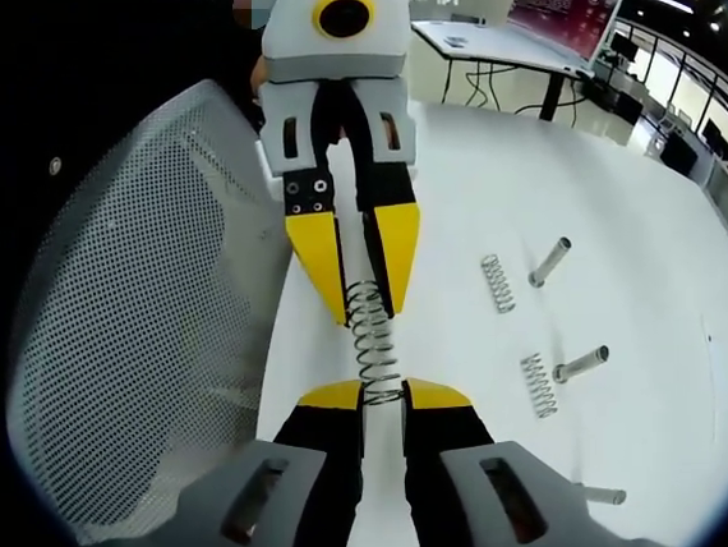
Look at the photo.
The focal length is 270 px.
true distance pixel column 508, row 221 to pixel column 487, row 178 (mm)	75
distance from camera to pixel column 198, row 364 (mm)	176
depth order pixel column 381, row 444 vs pixel column 443, row 233 - farther	pixel column 443, row 233
